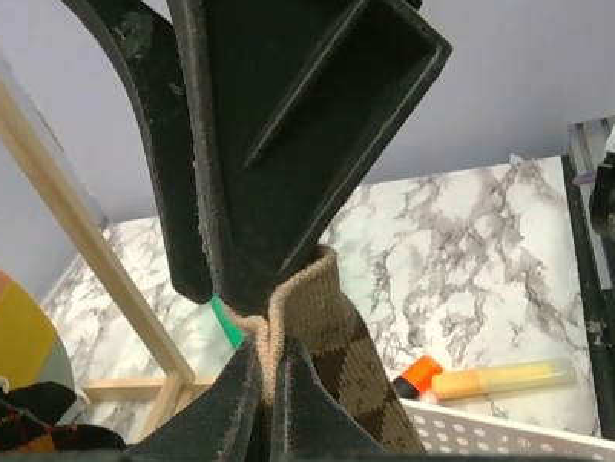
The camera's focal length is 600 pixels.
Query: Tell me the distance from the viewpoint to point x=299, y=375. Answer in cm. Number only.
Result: 11.2
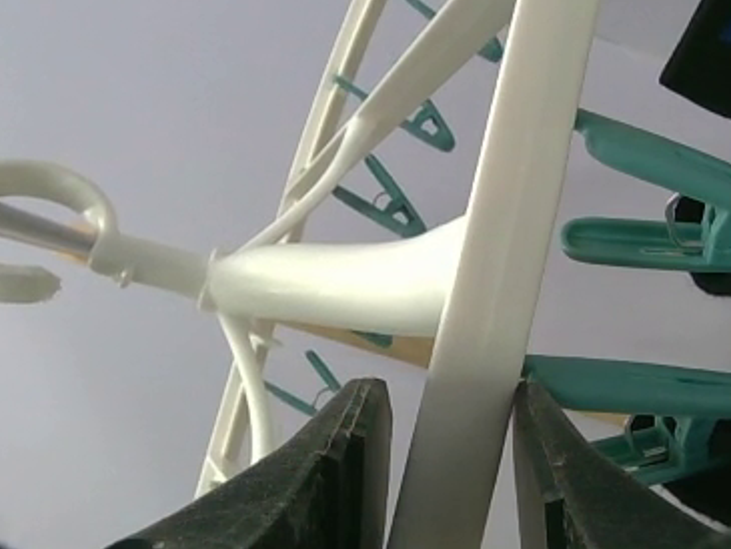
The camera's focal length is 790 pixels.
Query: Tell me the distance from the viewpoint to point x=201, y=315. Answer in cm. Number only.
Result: 73.7
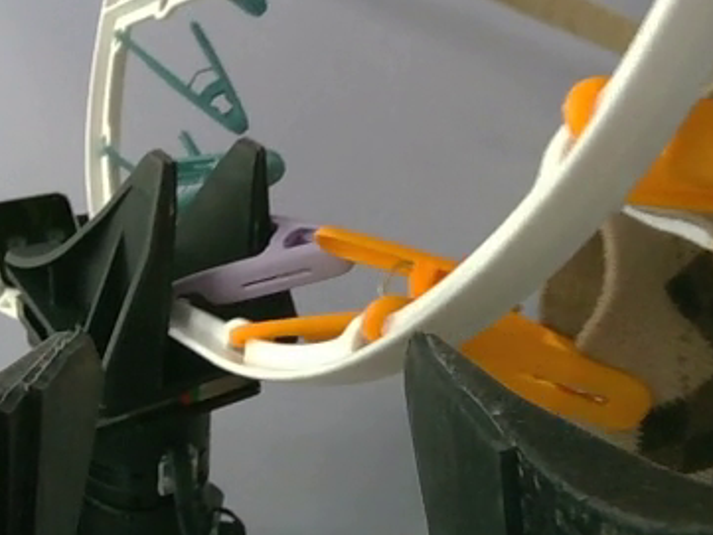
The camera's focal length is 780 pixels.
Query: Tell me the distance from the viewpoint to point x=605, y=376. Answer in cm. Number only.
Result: 18.1
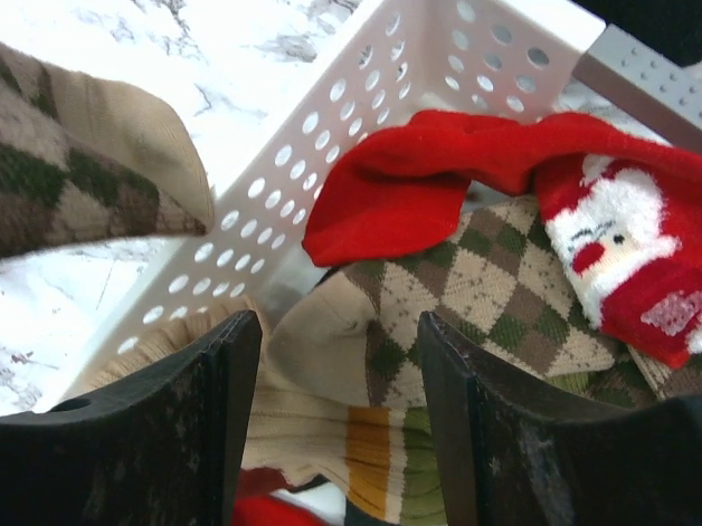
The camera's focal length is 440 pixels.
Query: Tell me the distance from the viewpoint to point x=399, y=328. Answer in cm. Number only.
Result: 16.6
